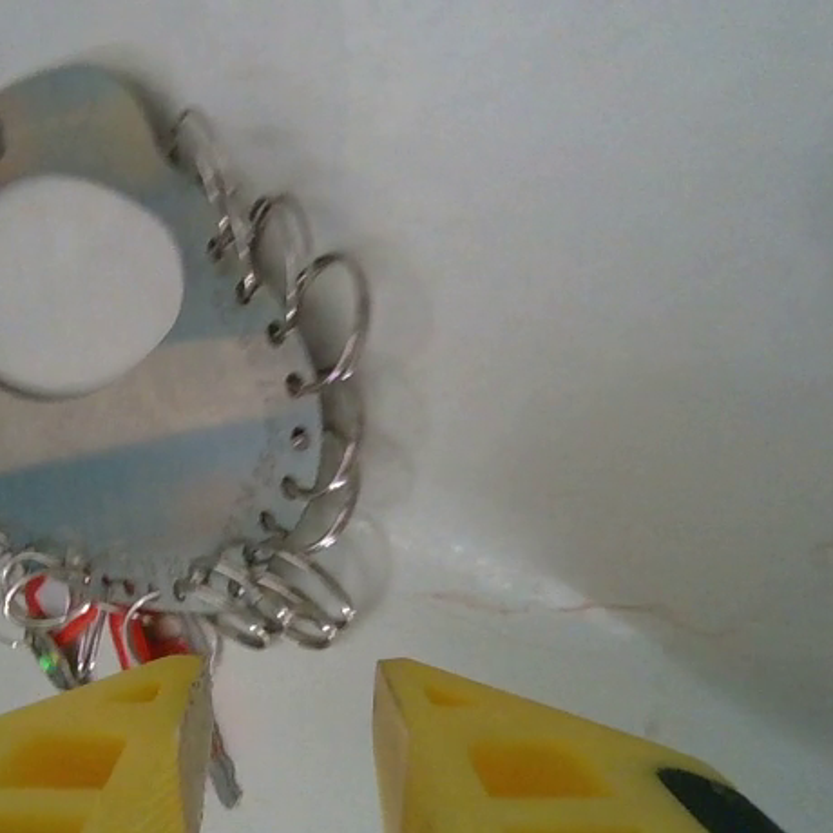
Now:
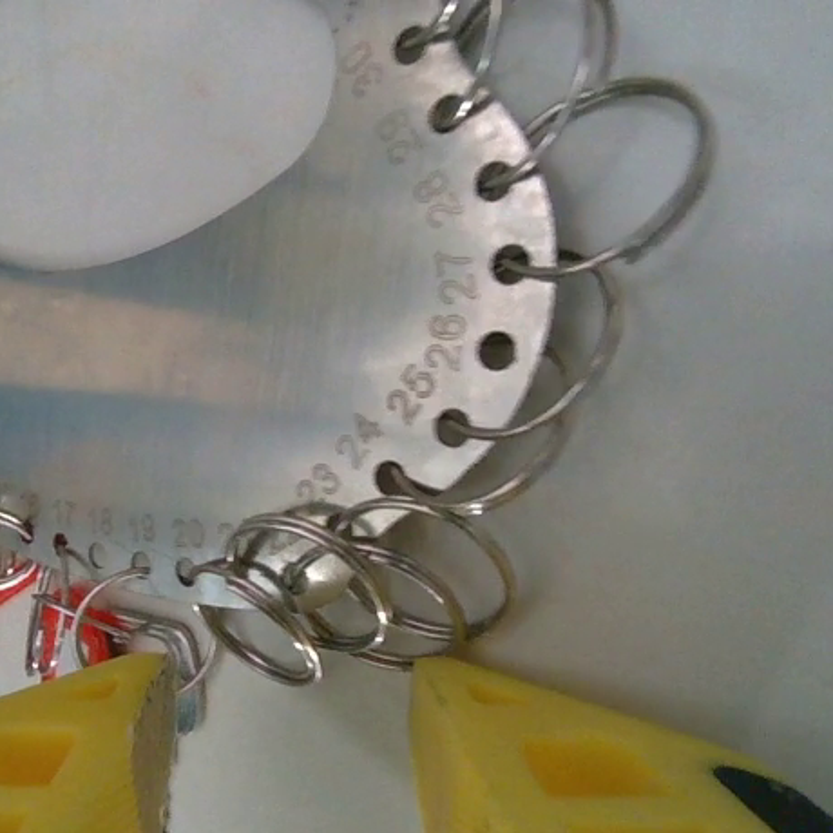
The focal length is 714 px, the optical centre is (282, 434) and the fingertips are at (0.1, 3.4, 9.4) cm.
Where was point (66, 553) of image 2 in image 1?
[110, 588]
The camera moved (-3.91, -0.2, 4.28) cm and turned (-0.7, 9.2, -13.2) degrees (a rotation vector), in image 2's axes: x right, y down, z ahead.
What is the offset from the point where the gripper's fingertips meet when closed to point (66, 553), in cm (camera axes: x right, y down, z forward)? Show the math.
In image 1: (110, 588)
Lens distortion: small
Corrected for the turn = (110, 588) rotated by (0.7, -9.2, 13.2) degrees = (-48, 528)
Parallax in x = -48 − 66 = -114 px
Pixels from centre = -48 − 282 = -330 px
Depth = (focal length × move right − pixels from centre × move ahead) / parallax = (714 × (-3.91) − (-330) × 4.28) / (-114) = (-2791.74 − (-1412.4)) / (-114) = -1379.34 / (-114) = 12.1 cm
Right of the camera = (x − centre x) × depth / focal length = (66 − 282) × 12.1 / 714 = -3.7 cm
Down from the camera = (y − centre y) × depth / focal length = (553 − 434) × 12.1 / 714 = 2.0 cm
From the fingertips = (right, down, depth) − fingertips = (-3.7, 2.0, 12.1) − (0.1, 3.4, 9.4) = (-3.8, -1.4, 2.7) cm
Between the fingers? no
